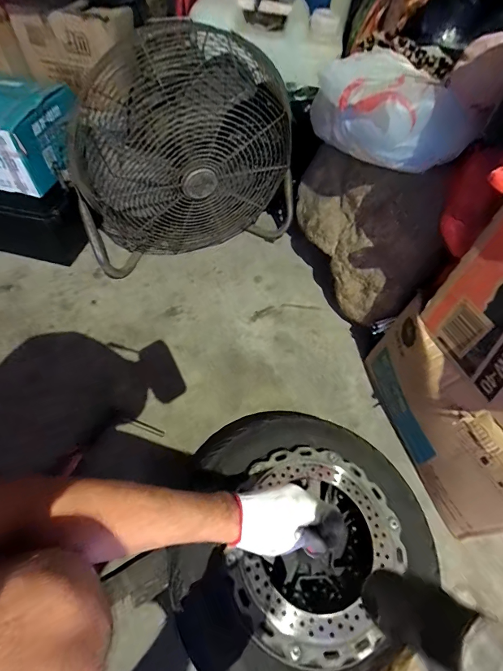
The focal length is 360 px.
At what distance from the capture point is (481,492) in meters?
0.529

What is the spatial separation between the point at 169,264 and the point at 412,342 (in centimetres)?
61.7

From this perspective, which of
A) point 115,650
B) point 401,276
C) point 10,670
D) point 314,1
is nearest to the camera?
point 10,670

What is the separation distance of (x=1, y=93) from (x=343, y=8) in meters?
0.801

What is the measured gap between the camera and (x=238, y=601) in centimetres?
45.5

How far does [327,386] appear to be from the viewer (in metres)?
0.771

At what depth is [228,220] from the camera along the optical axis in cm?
90.8

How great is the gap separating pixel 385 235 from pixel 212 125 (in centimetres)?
38.7

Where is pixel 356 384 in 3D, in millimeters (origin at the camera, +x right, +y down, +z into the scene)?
(228, 106, 778)

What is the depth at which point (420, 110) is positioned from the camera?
0.536 m

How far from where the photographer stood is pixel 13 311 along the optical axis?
0.810 metres

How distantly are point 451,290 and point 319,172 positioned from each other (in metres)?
0.468

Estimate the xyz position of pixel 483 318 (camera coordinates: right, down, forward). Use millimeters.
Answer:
(313, -23, 483)

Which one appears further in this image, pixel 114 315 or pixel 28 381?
pixel 114 315

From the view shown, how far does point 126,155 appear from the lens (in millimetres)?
707

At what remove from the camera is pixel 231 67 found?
64.5 centimetres

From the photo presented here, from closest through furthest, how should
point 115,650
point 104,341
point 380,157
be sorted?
point 115,650
point 380,157
point 104,341

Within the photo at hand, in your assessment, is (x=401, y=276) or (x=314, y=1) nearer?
(x=401, y=276)

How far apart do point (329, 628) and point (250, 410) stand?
0.362m

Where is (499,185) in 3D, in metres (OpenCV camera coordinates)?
(0.266, -0.161, 0.385)

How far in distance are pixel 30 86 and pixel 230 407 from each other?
2.418 feet

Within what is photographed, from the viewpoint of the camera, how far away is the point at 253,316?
0.863m

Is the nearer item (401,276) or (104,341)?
(401,276)
